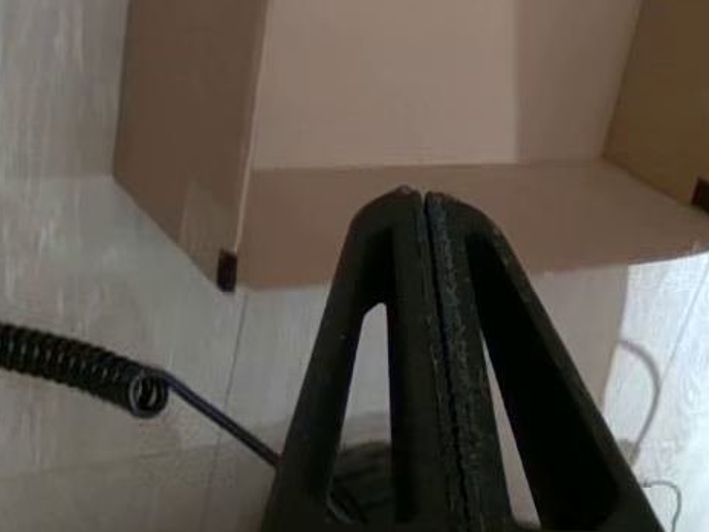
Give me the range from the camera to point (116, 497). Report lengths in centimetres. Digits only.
57.1
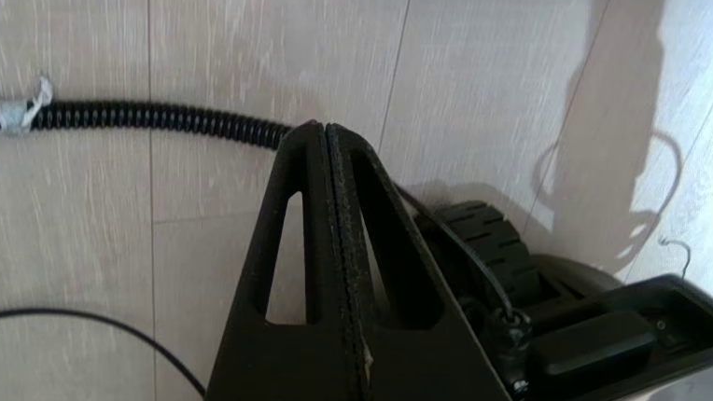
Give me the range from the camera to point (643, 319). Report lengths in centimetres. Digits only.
47.0
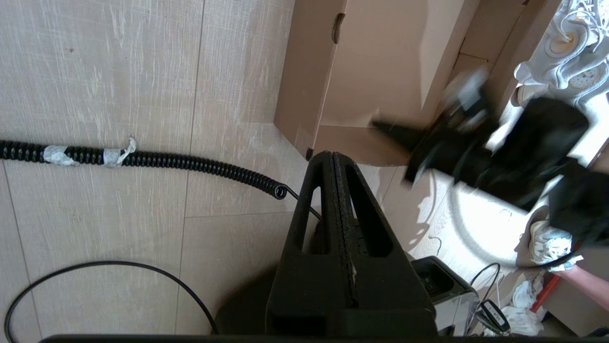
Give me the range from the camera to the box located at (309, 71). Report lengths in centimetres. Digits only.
36.9
